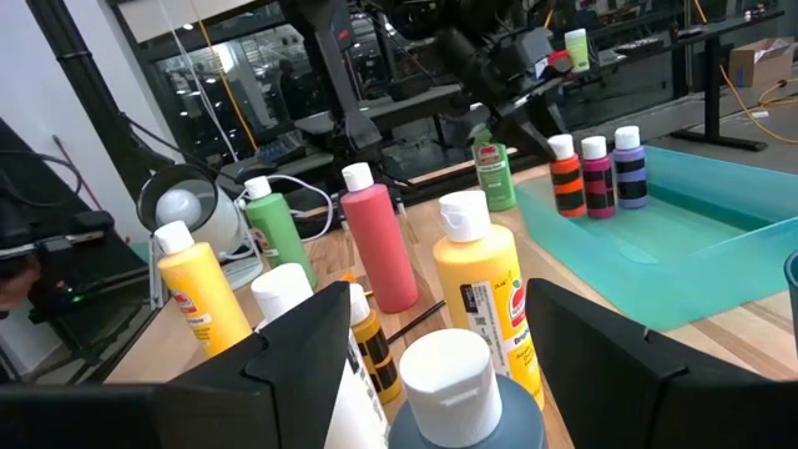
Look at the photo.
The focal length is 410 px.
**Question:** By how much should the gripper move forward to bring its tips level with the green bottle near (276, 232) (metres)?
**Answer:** 0.377

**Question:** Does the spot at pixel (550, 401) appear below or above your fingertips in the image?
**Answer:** Below.

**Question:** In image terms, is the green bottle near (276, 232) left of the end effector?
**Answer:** Yep.

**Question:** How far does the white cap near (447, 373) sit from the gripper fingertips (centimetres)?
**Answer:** 3.2

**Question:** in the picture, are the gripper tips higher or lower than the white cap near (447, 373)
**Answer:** Higher.

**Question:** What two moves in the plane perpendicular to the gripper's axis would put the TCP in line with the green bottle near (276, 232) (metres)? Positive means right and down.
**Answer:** -0.177, 0.133

